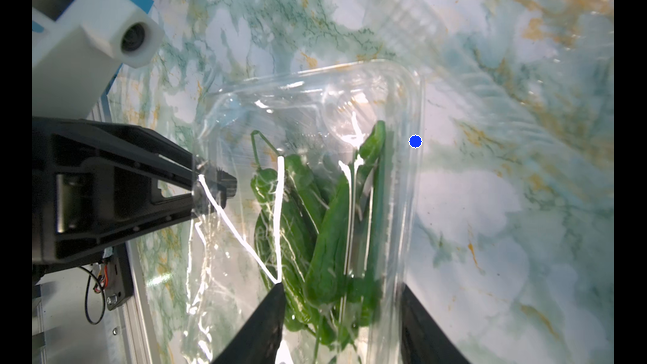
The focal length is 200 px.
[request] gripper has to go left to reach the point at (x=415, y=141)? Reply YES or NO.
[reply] NO
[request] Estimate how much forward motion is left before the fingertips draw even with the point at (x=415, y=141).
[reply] 6.3 centimeters
